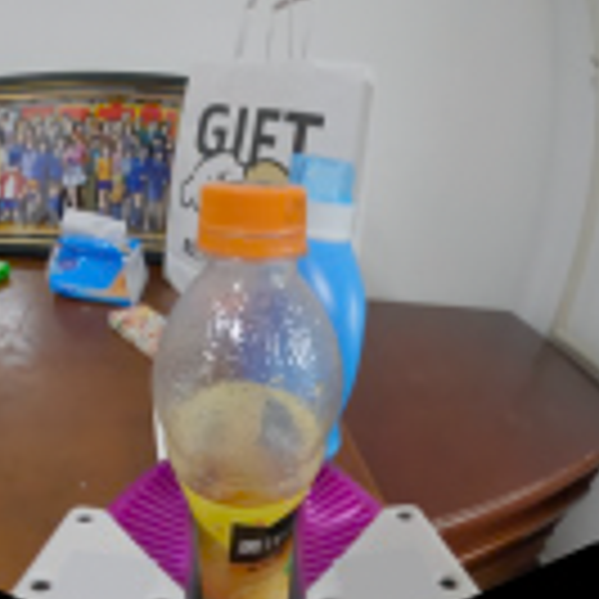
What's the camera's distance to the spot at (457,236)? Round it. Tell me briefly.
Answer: 96 centimeters.
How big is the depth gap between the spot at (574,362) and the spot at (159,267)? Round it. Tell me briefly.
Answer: Around 17 centimeters, I think.
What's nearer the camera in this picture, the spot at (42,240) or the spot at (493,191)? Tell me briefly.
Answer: The spot at (42,240), it seems.
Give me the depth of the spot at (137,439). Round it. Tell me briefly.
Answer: Depth: 30 centimeters.
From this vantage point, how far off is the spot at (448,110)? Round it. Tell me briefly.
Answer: Somewhere near 82 centimeters.
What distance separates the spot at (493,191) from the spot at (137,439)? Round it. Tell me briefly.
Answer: About 101 centimeters.
